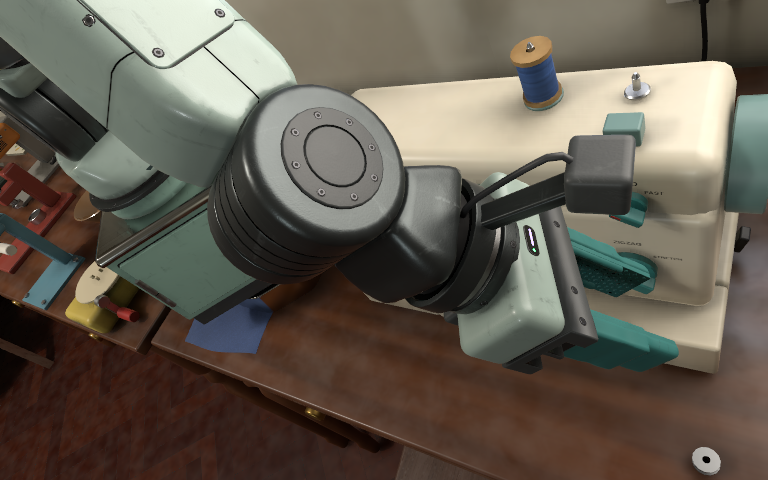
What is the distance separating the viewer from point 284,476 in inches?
57.64

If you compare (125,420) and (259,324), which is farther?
(125,420)

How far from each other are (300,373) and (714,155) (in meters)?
0.536

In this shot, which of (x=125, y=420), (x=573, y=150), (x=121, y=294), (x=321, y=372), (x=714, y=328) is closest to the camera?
(x=573, y=150)

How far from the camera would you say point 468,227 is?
0.780 ft

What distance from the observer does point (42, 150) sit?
4.877 ft

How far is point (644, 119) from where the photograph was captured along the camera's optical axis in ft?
1.143

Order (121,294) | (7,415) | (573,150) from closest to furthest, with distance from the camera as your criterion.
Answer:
(573,150), (121,294), (7,415)

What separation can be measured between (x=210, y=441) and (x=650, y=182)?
1.647m

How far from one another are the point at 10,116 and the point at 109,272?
1.526 ft

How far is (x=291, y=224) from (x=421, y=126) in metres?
0.306

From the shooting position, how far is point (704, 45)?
2.121 feet

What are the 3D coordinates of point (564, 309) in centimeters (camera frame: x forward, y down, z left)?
(24.6, 3.4, -8.7)

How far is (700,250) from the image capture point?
386 mm

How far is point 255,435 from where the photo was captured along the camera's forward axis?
1.587m

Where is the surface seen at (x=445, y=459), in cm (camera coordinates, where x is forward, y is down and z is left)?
(54.1, 23.3, -6.5)

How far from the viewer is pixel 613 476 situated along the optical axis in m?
0.465

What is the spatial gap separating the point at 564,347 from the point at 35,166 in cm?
172.6

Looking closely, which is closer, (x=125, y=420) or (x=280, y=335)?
(x=280, y=335)

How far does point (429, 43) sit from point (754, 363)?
643mm

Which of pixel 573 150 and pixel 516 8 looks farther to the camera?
pixel 516 8

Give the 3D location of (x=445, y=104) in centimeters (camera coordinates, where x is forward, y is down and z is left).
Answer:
(47.1, -12.5, -5.7)

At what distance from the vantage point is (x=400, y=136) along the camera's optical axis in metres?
0.473
